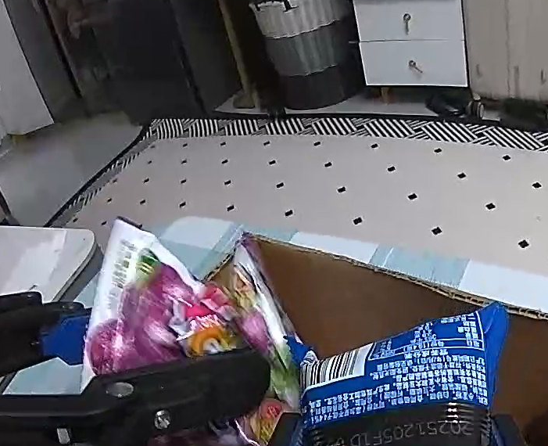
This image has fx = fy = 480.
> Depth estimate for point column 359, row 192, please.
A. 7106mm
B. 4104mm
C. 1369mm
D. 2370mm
C
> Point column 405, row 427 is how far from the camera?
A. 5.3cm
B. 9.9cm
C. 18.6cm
B
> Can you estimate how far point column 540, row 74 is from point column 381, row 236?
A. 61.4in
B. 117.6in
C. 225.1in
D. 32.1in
D
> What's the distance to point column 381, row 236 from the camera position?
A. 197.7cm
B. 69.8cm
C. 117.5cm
C
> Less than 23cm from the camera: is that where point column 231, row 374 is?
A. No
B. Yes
B
